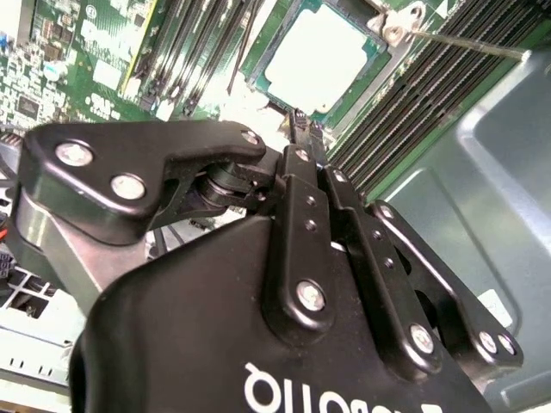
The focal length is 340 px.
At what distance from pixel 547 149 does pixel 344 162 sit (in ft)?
0.340

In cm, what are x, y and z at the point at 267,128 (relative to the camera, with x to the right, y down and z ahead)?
(-0.4, -4.5, 20.2)

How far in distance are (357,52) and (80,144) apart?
14.5 cm

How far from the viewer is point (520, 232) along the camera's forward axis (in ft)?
0.462

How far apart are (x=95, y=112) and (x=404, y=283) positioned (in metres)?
0.199

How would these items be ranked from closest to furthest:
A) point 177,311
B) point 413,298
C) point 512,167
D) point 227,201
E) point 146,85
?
point 177,311, point 413,298, point 227,201, point 512,167, point 146,85

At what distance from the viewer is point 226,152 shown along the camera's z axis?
0.354 ft

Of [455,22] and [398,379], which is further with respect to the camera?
[455,22]

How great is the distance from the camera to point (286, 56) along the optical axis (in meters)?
0.175

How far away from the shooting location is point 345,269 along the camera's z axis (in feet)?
0.309

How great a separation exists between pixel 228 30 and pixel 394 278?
5.84 inches

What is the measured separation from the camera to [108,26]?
0.176 meters

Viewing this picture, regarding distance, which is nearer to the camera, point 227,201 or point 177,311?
point 177,311

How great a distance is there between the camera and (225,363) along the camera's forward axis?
5.7 centimetres

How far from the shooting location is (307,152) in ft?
0.467

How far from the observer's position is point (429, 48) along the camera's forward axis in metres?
0.177

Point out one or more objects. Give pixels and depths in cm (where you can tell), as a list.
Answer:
- cpu (320, 52): 17.4 cm
- thin wire lever (470, 44)

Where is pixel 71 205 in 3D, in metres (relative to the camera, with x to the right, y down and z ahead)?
(-0.041, 0.000, 0.069)
